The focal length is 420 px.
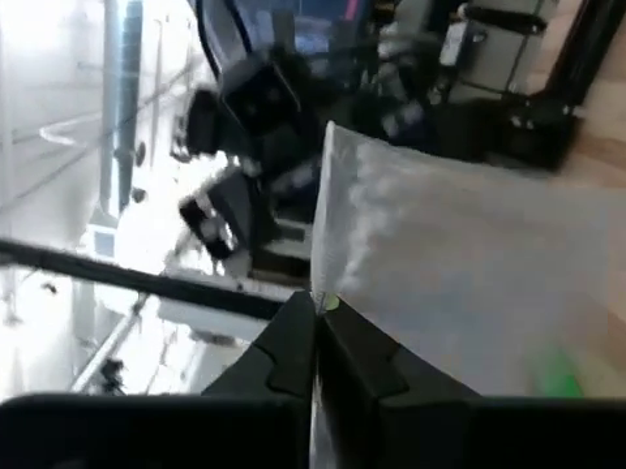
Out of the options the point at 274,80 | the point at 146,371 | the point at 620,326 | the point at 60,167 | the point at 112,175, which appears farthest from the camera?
the point at 146,371

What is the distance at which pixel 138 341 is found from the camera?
502.7cm

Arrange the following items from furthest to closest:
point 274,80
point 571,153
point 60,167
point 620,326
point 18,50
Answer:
1. point 60,167
2. point 18,50
3. point 571,153
4. point 620,326
5. point 274,80

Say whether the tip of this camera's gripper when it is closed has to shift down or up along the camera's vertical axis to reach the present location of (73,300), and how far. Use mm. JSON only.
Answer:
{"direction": "down", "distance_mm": 626}

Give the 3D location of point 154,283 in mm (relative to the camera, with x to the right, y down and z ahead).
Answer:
(-278, 86, 718)

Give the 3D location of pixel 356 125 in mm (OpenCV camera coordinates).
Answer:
(29, -74, 293)

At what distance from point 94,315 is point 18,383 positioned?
2.772 ft

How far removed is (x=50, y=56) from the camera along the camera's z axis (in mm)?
3114

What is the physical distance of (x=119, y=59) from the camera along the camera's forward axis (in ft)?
11.600

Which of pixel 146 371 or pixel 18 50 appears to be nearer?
pixel 18 50

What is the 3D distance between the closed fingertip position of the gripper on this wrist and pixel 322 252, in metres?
0.018

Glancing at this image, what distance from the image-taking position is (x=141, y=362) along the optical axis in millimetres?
5029

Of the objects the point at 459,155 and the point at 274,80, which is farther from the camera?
the point at 459,155

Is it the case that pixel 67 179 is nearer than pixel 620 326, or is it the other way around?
pixel 620 326

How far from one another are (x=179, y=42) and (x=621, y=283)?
4.982 meters

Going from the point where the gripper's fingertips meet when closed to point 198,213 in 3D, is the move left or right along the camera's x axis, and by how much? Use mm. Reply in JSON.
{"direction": "left", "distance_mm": 84}

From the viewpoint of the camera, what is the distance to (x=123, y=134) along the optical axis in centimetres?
382.0

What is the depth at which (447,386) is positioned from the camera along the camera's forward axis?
6.2cm

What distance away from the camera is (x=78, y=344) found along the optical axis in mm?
4069

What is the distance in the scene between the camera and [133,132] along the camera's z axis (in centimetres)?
386.4

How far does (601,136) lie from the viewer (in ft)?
1.787

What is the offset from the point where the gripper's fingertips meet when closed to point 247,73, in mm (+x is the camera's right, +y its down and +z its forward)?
(-45, -126, 169)

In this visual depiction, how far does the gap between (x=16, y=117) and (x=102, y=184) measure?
1.219 meters

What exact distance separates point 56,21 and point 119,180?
1407 millimetres

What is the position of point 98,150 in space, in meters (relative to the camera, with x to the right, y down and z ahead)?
(-2.112, -0.828, 3.986)

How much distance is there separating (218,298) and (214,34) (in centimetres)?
81.1

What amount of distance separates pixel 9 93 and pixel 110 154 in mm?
1124
